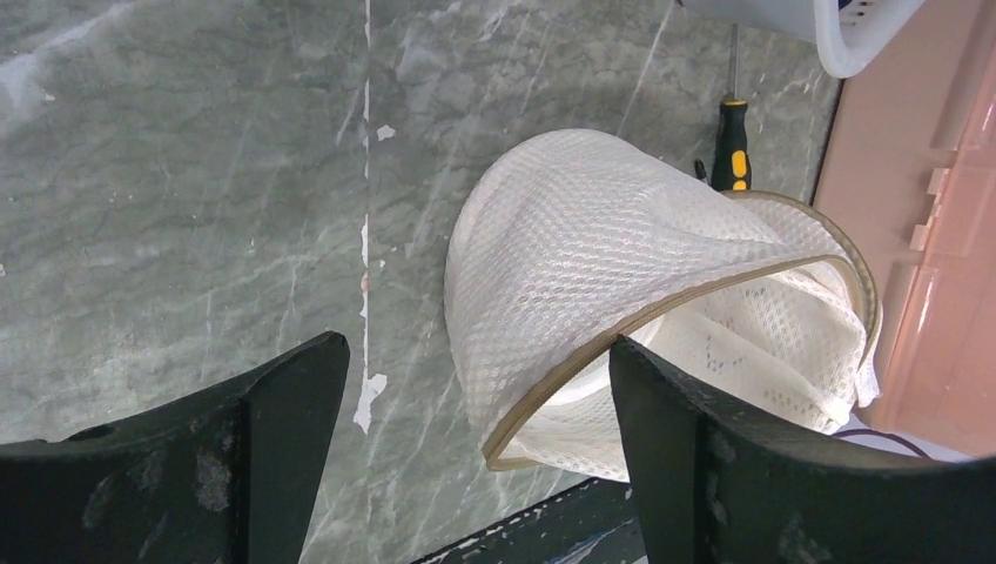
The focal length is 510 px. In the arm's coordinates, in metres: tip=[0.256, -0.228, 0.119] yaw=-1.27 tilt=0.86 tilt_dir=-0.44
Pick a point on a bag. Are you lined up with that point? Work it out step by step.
Bag: pixel (603, 249)
Going straight down, the gripper lands at: (337, 268)
Gap right in the image ~ 0.061 m
Gap up in the image ~ 0.020 m
Image right, in the arm's axes = (cos(yaw), sin(yaw)) = (cos(-1.27), sin(-1.27)) = (0.296, -0.955)
Image up, in the arm's axes = (-sin(yaw), cos(yaw)) = (0.955, 0.296)
Move = gap right * image right + gap up * image up = 0.061 * (0.296, -0.955) + 0.020 * (0.955, 0.296) = (0.037, -0.052) m
Target = tip + move = (0.256, -0.228) + (0.037, -0.052) = (0.293, -0.280) m
Length of the move = sqrt(0.037**2 + (-0.052)**2) = 0.064 m
Lined up (within 0.02 m)? 0.064 >= 0.02, so no
